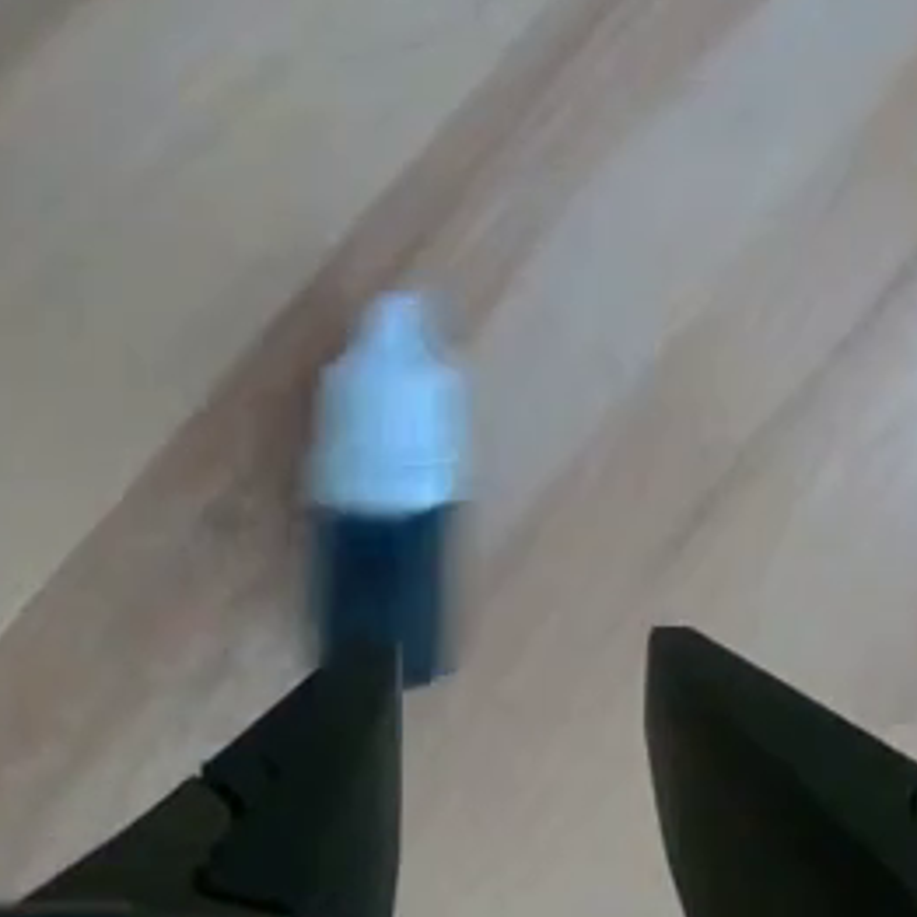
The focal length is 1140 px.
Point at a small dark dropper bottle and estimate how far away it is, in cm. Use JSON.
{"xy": [390, 390], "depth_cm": 13.7}
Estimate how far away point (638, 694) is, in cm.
17.8
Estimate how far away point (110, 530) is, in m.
0.139
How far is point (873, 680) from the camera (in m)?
0.198
